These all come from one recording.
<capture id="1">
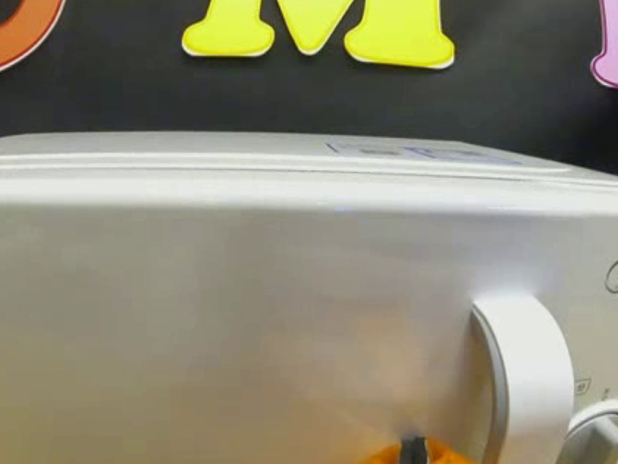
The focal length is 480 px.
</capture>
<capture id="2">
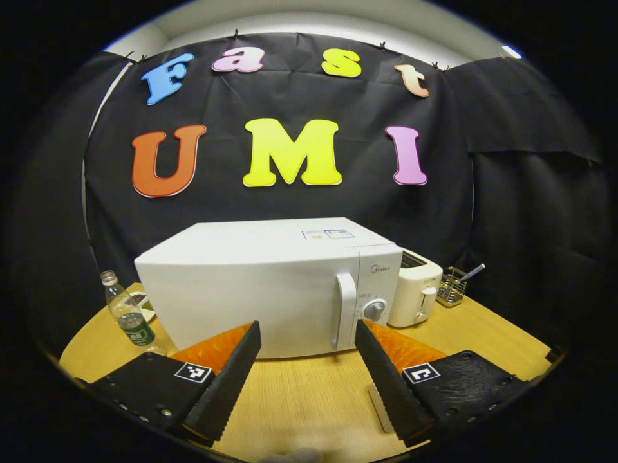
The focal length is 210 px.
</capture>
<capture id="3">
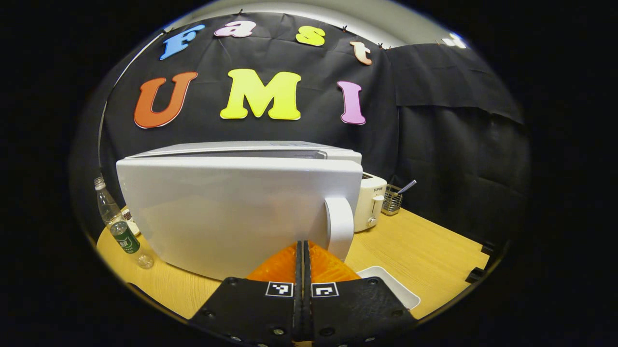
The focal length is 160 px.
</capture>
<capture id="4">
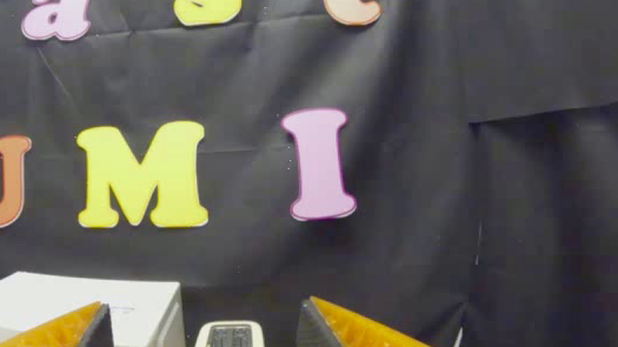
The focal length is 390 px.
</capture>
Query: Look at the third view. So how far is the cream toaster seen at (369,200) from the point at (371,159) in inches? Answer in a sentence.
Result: The estimated distance from the point at (371,159) to the cream toaster seen at (369,200) is 22.2 in.
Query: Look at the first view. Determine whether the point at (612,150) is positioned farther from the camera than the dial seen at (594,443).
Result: yes
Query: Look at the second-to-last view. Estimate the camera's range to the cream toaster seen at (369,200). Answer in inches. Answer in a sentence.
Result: The cream toaster seen at (369,200) appears at a camera distance of 13.4 in.
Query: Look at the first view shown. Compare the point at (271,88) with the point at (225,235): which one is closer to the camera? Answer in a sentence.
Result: Between the point at (225,235) and the point at (271,88), the nearer to the camera turns out to be the point at (225,235).
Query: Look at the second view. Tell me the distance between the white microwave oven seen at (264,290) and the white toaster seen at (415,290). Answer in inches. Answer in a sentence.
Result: The white toaster seen at (415,290) lies at a distance from the white microwave oven seen at (264,290) of about 11.2 in.
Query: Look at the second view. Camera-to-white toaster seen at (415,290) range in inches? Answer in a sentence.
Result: The distance between the camera and the white toaster seen at (415,290) comes out to 13.6 in.
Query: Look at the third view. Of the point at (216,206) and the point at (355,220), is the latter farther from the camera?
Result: yes
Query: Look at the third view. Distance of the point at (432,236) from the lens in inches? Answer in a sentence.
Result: Along the camera's viewing axis, the point at (432,236) is 12.4 in out.
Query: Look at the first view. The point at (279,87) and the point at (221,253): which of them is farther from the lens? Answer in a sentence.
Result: Ranking the point at (279,87) and the point at (221,253) by depth, the farther comes out as the point at (279,87).
